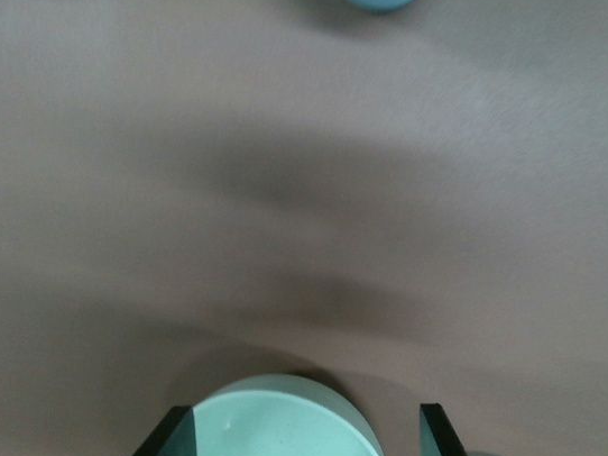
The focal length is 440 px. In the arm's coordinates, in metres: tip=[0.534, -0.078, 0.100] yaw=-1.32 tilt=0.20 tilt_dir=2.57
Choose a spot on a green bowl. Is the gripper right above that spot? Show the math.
Green bowl: at (287, 452)
Where the gripper would land: (342, 313)
Offset right in the image ≈ -0.038 m
Offset up in the image ≈ -0.100 m
Image right, in the arm's axes = (cos(yaw), sin(yaw)) = (cos(-1.32), sin(-1.32)) = (0.248, -0.969)
Image up, in the arm's axes = (-sin(yaw), cos(yaw)) = (0.969, 0.248)
Move = offset right · image right + offset up · image up = -0.038 · (0.248, -0.969) + (-0.100) · (0.969, 0.248) = (-0.106, 0.012) m
Target = tip + move = (0.534, -0.078) + (-0.106, 0.012) = (0.428, -0.066) m
Distance to move = √((-0.106)² + 0.012²) = 0.107 m
Lined up (within 0.02 m)? 0.107 ≥ 0.02, so no
